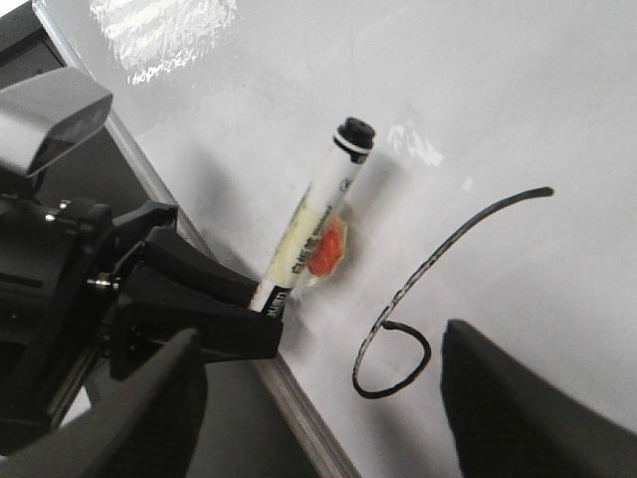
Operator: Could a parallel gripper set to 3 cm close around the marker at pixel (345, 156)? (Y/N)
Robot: Y.
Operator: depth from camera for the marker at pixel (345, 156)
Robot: The depth is 19.8 cm.
